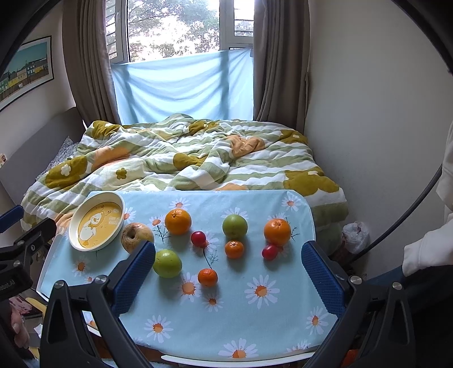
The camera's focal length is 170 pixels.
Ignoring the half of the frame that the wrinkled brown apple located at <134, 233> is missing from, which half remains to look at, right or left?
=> left
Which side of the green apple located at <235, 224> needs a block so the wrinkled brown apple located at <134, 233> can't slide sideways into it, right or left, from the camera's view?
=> left
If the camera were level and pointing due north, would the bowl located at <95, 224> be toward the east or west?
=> west
